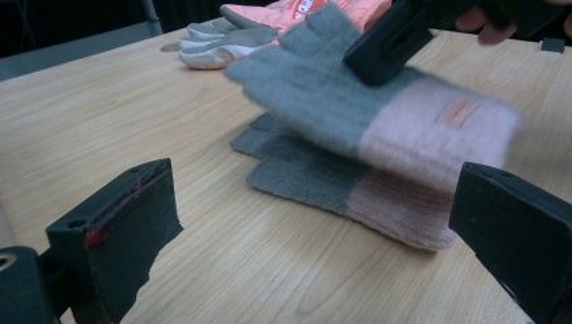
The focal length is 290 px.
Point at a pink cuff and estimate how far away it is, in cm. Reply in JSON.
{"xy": [437, 123], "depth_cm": 14.2}
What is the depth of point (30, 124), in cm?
27.4
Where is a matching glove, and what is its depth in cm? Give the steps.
Location: (337, 185)
Opposite edges: (234, 139), (453, 236)
Span in the image = √((453 − 234)² + (236 − 139)²) = 240 px
Physical span ≈ 15.6 cm
Distance = focal length × physical span / span in the image = 290 × 15.6 / 240 = 18.9 cm
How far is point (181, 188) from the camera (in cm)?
19.1
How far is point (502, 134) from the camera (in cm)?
13.5
